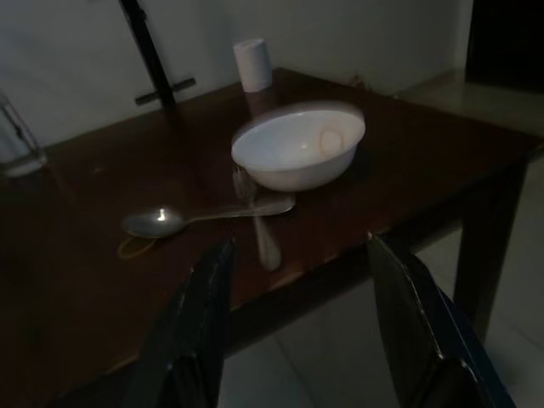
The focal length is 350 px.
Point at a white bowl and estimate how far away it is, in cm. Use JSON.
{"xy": [297, 149], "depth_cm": 40.8}
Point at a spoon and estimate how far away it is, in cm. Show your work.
Position in the image: (161, 221)
Edges: (124, 229), (291, 195)
Size in the image = sqrt((291 - 124)^2 + (229 - 195)^2) = 170 px
Real size: about 17.9 cm
Depth = focal length * real size / size in the image = 350 * 17.9 / 170 = 36.9 cm
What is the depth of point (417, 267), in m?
0.086
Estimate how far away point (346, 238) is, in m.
0.293
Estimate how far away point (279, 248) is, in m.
0.297
